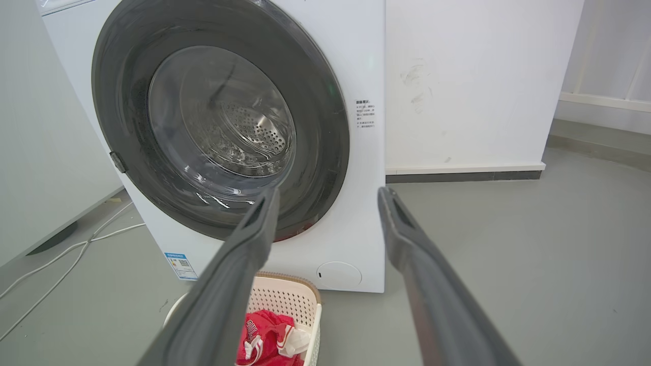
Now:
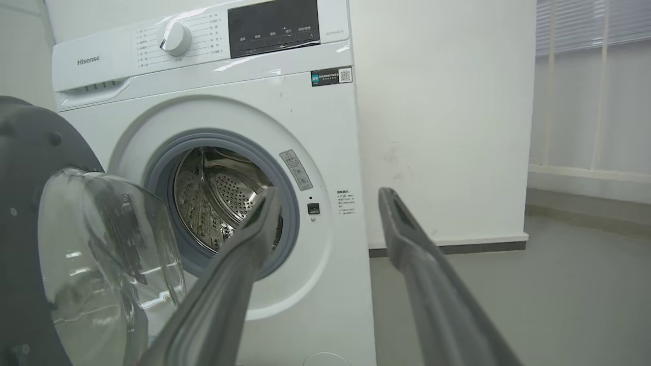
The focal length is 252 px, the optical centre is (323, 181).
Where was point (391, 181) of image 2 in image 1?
[409, 105]
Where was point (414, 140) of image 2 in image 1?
[438, 57]
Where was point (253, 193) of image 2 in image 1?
[263, 117]
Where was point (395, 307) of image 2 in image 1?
hidden
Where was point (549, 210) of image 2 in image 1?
[571, 141]
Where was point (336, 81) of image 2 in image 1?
out of view
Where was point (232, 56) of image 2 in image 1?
out of view
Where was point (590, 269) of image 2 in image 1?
[603, 200]
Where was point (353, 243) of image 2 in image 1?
[371, 159]
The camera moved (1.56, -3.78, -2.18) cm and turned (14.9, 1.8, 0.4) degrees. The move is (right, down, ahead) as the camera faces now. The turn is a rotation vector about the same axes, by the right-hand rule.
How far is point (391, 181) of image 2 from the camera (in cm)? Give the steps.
Match in image 1: (409, 105)
Lens distortion: small
Without the rotation = (409, 105) rotated by (-14.9, -1.8, -0.4) degrees = (397, 173)
Parallax in y = 173 - 181 = -8 px, too small to triangulate
Estimated depth ~ 103.4 cm
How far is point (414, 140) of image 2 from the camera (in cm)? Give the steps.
Match in image 1: (438, 57)
Lens distortion: small
Without the rotation = (438, 57) rotated by (-14.9, -1.8, -0.4) degrees = (419, 131)
Parallax in y = 131 - 140 = -9 px, too small to triangulate
Estimated depth ~ 98.2 cm
